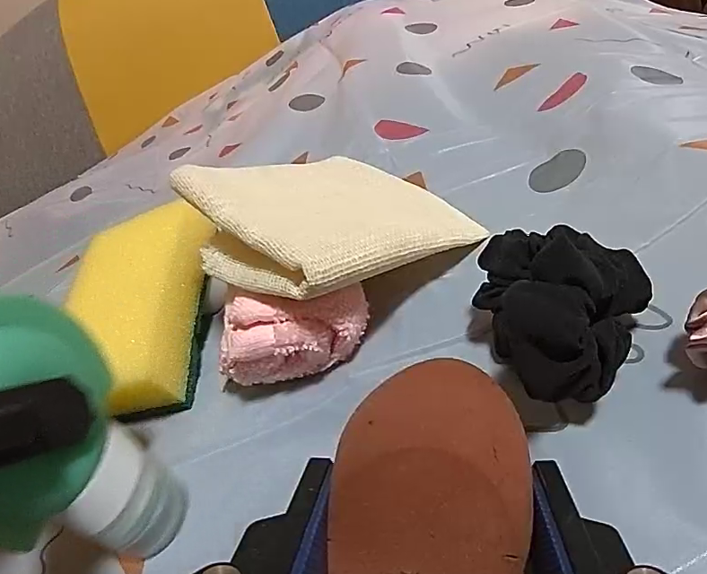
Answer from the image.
Give the pixel coordinates of a rolled pink towel. If it isn't there, say 'unknown'.
Answer: (x=291, y=336)
Could you figure out which of the spot at pixel (x=47, y=264) and the yellow sponge is farther away? If it isn't there, say 'unknown'.
Answer: spot at pixel (x=47, y=264)
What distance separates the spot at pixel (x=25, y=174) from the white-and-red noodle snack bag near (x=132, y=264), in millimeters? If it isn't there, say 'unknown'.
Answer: unknown
